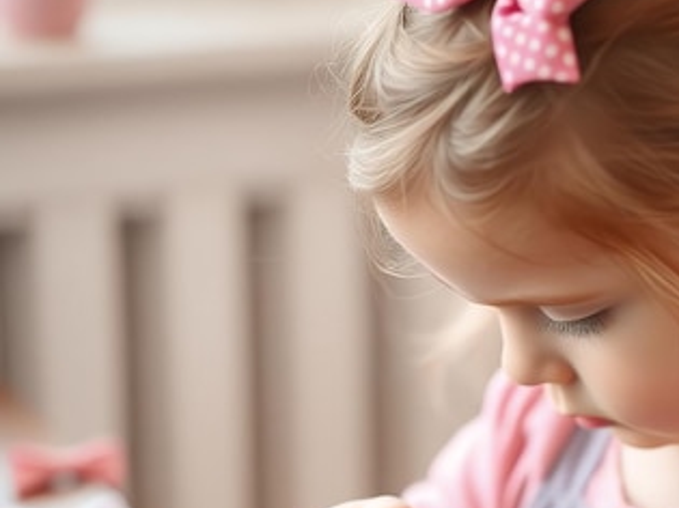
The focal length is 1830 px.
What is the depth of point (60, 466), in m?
1.278
